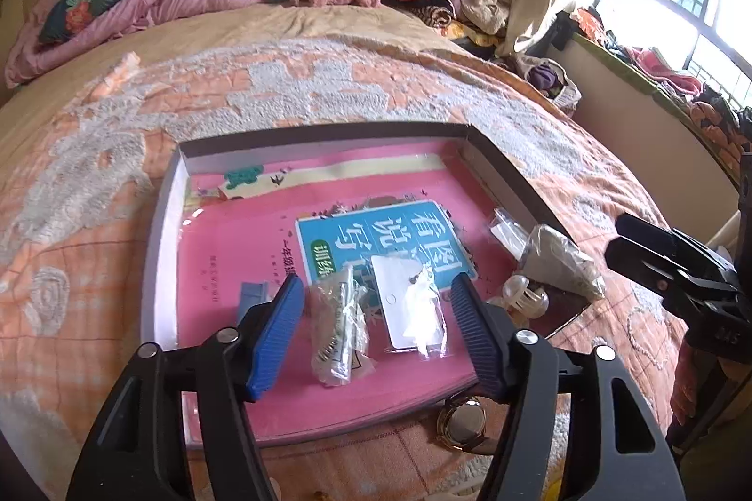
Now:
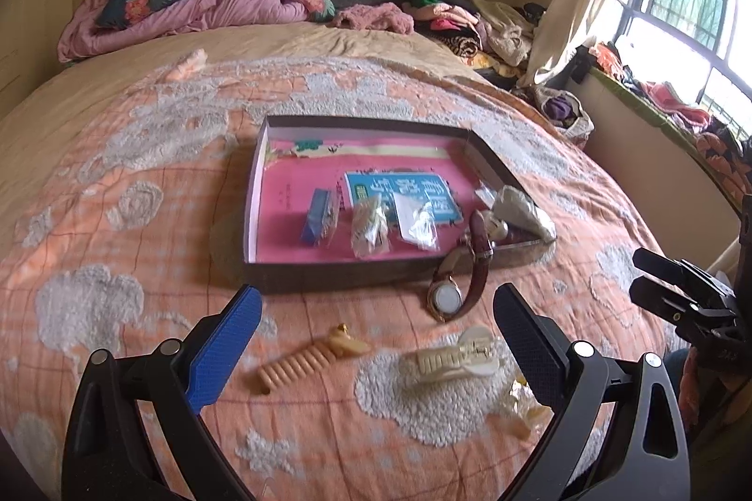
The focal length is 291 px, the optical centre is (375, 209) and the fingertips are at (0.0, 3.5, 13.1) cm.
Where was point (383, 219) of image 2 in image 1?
[359, 322]
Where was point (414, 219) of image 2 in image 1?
[408, 304]
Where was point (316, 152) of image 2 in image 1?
[254, 187]
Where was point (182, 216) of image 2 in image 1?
[90, 320]
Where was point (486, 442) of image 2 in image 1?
out of view
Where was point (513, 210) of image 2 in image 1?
[553, 266]
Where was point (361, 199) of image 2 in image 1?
[322, 275]
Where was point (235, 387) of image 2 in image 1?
out of view
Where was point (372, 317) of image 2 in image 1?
[360, 470]
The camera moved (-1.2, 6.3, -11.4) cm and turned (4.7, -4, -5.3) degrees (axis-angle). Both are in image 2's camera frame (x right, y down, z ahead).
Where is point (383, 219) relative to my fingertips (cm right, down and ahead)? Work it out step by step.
In image 1: (359, 322)
Lens distortion: small
Corrected for the turn = (359, 322) rotated by (-4.7, 4, 5.3) degrees = (367, 349)
Disparity in y = 349 − 219 = 130 px
Pixels from centre = 349 − 209 = 140 px
Depth = (focal length × move down − pixels from centre × move ahead) ÷ disparity = (291 × 6.3 − 140 × (-11.4)) ÷ 130 = (1833.3 − (-1596)) ÷ 130 = 3429.3 ÷ 130 = 26.4 cm
Right of the camera = (x − centre x) × depth ÷ focal length = (383 − 375) × 26.4 ÷ 291 = 0.7 cm
Down from the camera = (y − centre y) × depth ÷ focal length = (219 − 209) × 26.4 ÷ 291 = 0.9 cm
From the fingertips = (right, down, depth) − fingertips = (0.7, 0.9, 26.4) − (0.0, 3.5, 13.1) = (0.7, -2.6, 13.3) cm
Is that point where the fingertips would close? no
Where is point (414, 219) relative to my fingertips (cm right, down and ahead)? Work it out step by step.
In image 1: (408, 304)
Lens distortion: small
Corrected for the turn = (408, 304) rotated by (-4.7, 4, 5.3) degrees = (420, 336)
Disparity in y = 336 − 219 = 117 px
Pixels from centre = 336 − 209 = 127 px
Depth = (focal length × move down − pixels from centre × move ahead) ÷ disparity = (291 × 6.3 − 127 × (-11.4)) ÷ 117 = (1833.3 − (-1447.8)) ÷ 117 = 3281.1 ÷ 117 = 28.0 cm
Right of the camera = (x − centre x) × depth ÷ focal length = (414 − 375) × 28.0 ÷ 291 = 3.8 cm
Down from the camera = (y − centre y) × depth ÷ focal length = (219 − 209) × 28.0 ÷ 291 = 1.0 cm
From the fingertips = (right, down, depth) − fingertips = (3.8, 1.0, 28.0) − (0.0, 3.5, 13.1) = (3.8, -2.5, 14.9) cm
Is that point where the fingertips would close? no
